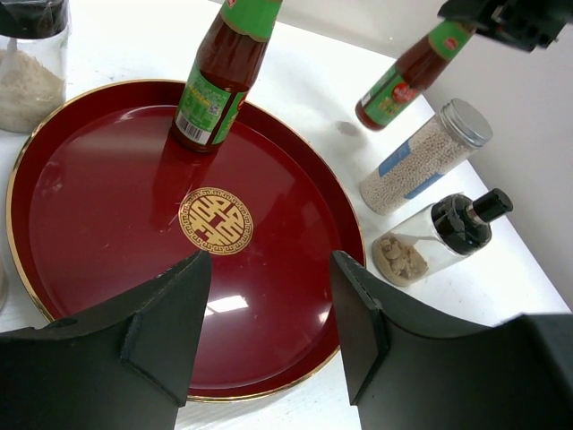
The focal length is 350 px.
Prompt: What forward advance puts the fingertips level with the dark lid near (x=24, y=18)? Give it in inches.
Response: 5.6 inches

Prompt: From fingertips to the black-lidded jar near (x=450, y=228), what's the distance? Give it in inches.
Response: 9.4 inches

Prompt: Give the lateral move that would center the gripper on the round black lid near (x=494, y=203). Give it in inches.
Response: right 7.7 inches

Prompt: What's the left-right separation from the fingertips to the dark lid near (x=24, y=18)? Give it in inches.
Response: left 5.8 inches

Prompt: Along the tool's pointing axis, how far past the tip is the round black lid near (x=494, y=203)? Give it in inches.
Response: 4.9 inches

